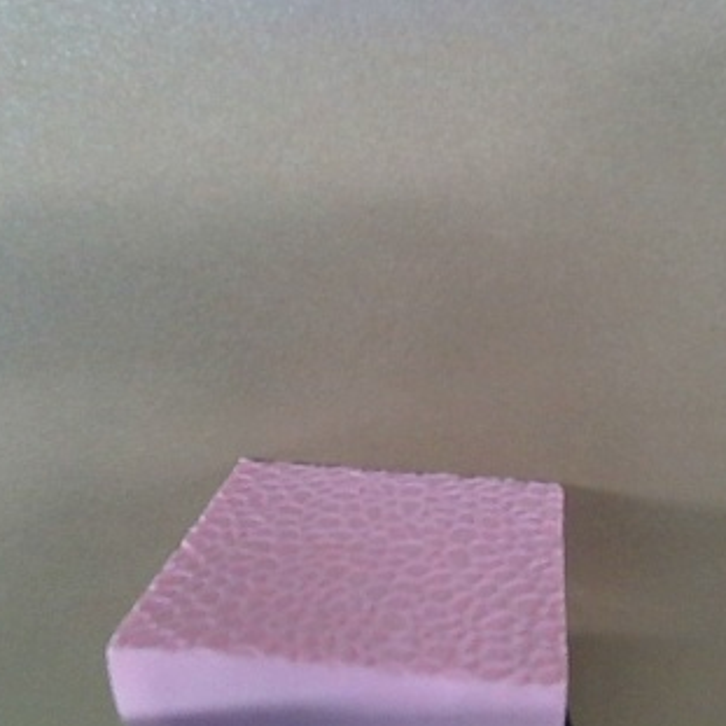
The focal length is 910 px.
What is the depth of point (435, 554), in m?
0.136
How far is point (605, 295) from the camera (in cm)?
14.6
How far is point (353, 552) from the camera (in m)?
0.136
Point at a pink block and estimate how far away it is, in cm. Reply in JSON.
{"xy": [339, 661], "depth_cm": 11.2}
